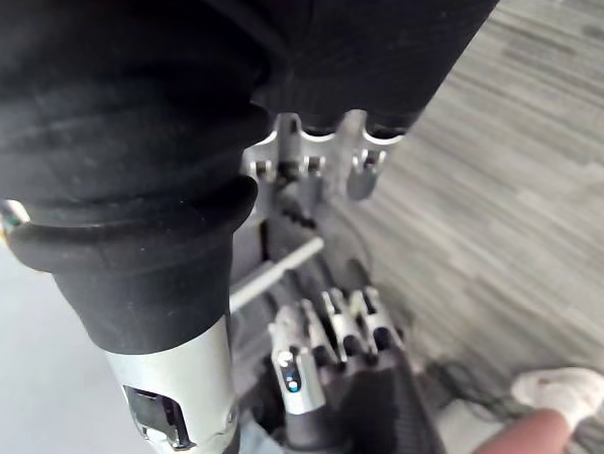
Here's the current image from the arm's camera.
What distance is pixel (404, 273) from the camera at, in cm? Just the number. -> 118
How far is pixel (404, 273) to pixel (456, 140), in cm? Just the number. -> 57
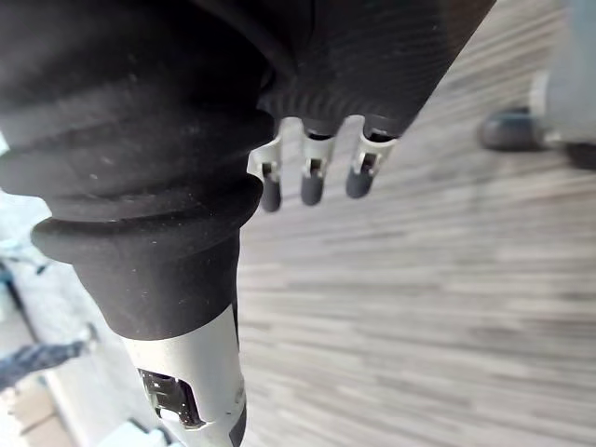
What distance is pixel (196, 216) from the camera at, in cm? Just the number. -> 6
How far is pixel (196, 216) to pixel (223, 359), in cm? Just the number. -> 5
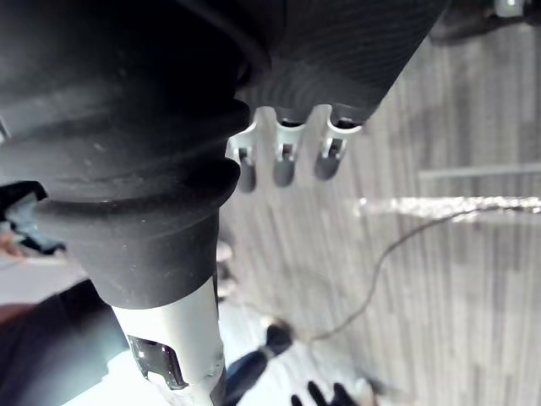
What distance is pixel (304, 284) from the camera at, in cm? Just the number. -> 117
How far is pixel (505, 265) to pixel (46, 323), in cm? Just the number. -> 143
